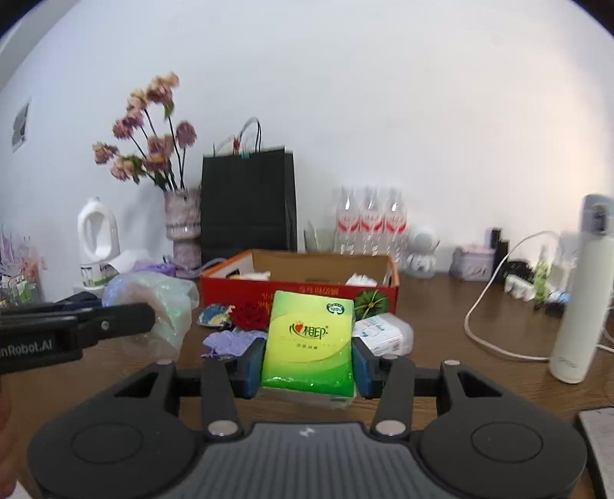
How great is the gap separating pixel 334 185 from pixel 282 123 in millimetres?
240

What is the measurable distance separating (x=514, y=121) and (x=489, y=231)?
1.168 ft

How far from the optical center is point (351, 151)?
0.723 m

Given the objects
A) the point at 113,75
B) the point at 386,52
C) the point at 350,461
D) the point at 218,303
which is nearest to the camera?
the point at 350,461

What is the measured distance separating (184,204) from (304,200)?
1.146ft

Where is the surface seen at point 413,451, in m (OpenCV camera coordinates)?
(0.021, 0.036, 0.048)

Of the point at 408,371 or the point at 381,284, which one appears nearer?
the point at 408,371

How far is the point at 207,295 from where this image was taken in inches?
18.37

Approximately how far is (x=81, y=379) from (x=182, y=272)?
497mm

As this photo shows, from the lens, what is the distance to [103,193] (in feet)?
3.105

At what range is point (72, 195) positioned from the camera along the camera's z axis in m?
0.997

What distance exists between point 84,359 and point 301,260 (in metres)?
0.492

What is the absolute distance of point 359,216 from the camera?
28.50 inches

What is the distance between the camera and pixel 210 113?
0.770 meters

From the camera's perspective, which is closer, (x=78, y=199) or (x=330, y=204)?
(x=330, y=204)

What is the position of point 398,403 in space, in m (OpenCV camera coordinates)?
(0.023, 0.033, 0.067)

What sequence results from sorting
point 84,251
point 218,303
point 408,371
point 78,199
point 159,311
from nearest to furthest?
point 408,371
point 159,311
point 218,303
point 84,251
point 78,199

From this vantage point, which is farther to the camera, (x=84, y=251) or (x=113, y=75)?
(x=113, y=75)

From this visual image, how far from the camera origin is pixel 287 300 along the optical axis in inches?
5.93

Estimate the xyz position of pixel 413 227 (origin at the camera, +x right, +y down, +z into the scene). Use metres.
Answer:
(0.273, -0.128, 0.704)

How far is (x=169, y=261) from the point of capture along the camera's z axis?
778 mm

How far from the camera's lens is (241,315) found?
41.2 centimetres

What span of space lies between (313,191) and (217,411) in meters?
0.766
